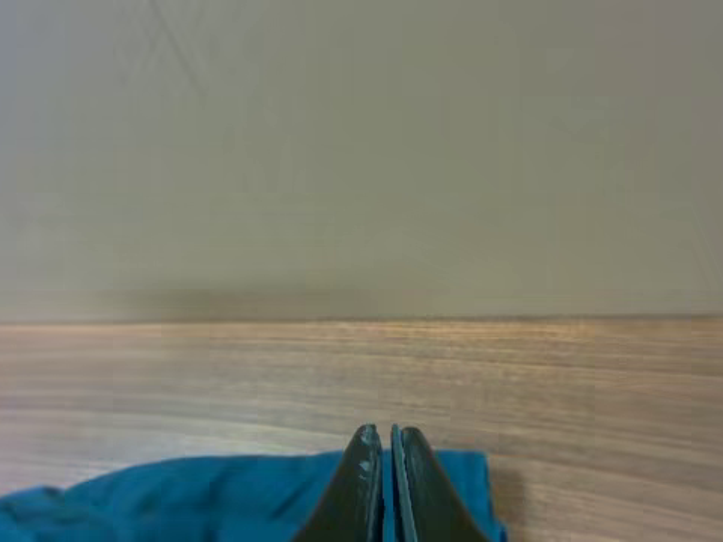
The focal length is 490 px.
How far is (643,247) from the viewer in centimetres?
27.0

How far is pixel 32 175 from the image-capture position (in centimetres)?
37.0

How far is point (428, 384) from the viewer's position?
0.33 m

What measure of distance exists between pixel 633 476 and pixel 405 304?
18.3cm

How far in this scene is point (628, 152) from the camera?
9.08 inches

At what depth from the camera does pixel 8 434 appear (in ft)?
1.41

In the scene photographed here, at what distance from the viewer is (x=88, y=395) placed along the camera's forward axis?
0.43 m

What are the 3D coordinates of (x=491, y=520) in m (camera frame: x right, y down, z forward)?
(0.067, 0.129, 0.247)

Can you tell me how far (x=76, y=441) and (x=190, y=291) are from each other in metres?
0.14

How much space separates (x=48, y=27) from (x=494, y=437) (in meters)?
0.34

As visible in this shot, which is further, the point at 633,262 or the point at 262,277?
the point at 262,277

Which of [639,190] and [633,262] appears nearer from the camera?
[639,190]

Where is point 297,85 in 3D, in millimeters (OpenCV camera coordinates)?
(-33, -96, 255)

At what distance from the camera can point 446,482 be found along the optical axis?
69mm

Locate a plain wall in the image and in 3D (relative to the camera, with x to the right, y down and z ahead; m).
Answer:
(402,136), at (0.022, -0.072, 0.260)

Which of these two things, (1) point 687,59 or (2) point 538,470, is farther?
(2) point 538,470

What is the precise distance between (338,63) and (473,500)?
0.766 ft

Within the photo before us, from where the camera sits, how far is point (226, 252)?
377 mm
